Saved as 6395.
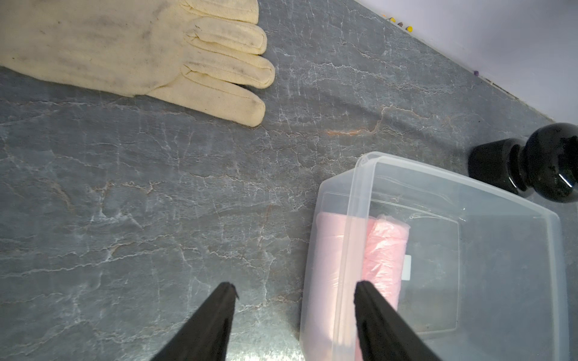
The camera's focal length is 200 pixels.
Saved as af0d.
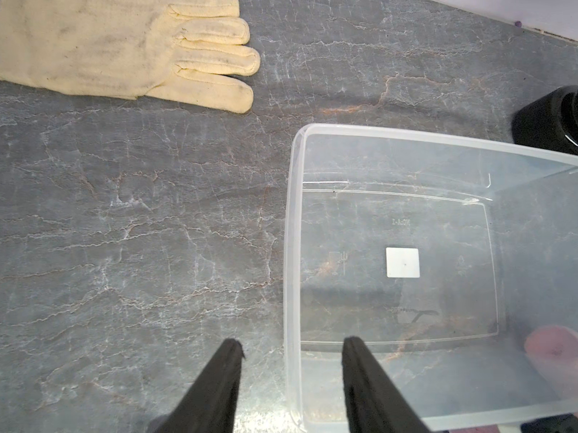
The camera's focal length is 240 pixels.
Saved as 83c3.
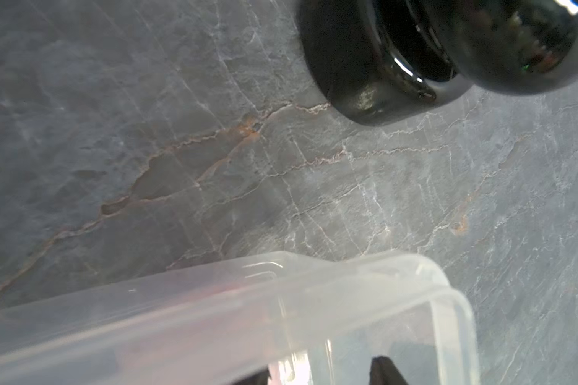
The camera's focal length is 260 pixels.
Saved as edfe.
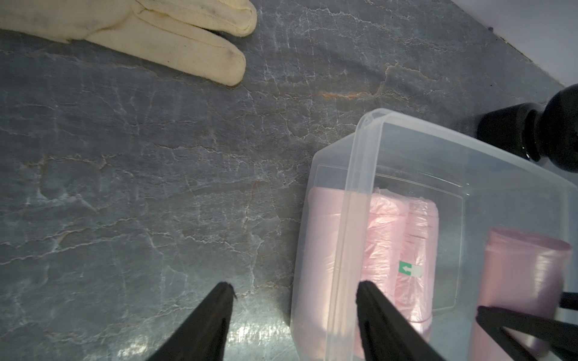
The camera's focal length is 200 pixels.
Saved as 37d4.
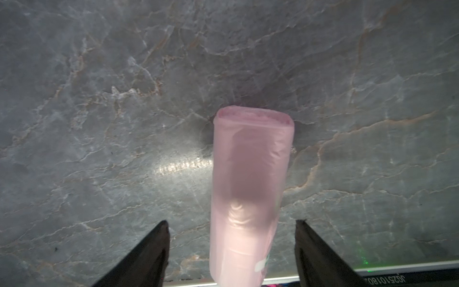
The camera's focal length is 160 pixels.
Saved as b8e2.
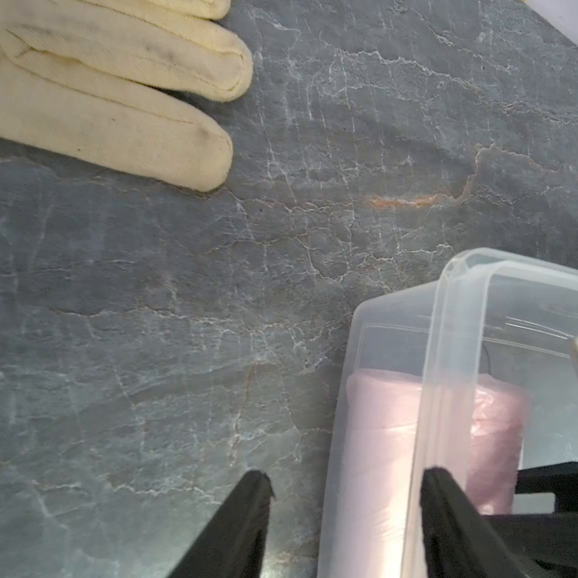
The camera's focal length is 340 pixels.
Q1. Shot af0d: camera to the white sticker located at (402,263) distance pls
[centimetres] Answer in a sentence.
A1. In camera coordinates, the white sticker located at (402,263) has a depth of 27 centimeters.

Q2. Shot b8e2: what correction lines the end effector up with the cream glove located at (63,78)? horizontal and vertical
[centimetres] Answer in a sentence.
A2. To center the cream glove located at (63,78) on the tool axis, the gripper moves 11 centimeters to the left and 10 centimeters up.

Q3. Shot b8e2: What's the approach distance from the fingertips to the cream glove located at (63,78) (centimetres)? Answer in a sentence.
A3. The forward distance from the fingertips along the tool axis to the cream glove located at (63,78) is 9 centimeters.

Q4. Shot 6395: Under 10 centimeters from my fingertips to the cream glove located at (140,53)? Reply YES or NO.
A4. NO.

